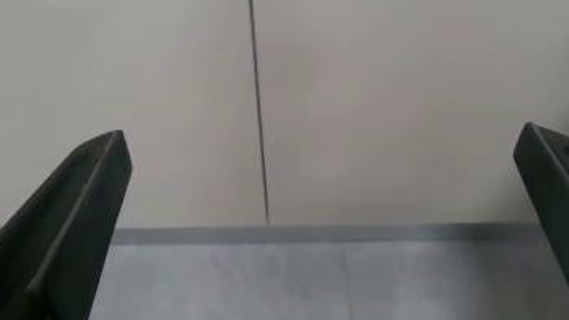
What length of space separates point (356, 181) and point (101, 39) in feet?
1.229

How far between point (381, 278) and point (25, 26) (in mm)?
626

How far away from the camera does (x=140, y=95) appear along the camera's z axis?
1.994 ft

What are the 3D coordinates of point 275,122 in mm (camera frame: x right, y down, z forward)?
(-11, -46, 643)

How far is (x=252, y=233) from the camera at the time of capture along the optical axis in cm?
89.3

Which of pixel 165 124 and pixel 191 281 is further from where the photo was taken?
pixel 191 281

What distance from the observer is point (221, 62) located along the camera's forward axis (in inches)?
22.72

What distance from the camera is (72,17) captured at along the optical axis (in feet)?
1.748

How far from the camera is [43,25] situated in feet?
1.766

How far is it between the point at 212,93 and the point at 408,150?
0.868ft

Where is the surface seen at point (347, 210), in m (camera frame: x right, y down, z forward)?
(0.092, 0.075, 0.767)

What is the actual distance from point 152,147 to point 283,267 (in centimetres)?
33.4

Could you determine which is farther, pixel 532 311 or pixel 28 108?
pixel 532 311

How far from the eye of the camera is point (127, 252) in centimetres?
90.8

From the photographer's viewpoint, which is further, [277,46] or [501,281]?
[501,281]

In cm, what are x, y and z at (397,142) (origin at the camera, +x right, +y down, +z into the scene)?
(14.5, -2.3, 66.7)

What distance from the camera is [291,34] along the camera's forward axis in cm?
55.3

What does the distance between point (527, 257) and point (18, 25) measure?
820mm

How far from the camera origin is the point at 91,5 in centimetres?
52.3

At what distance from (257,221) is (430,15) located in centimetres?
39.5

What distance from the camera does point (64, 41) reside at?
0.553 metres
